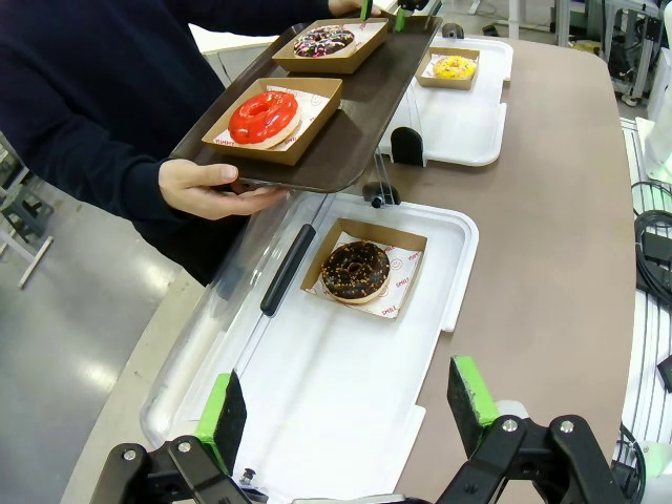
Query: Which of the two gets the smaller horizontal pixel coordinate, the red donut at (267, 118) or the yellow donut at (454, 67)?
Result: the red donut
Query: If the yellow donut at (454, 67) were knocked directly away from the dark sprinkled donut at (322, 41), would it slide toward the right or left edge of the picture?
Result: right
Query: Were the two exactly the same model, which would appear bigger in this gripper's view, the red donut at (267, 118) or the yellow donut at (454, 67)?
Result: the red donut
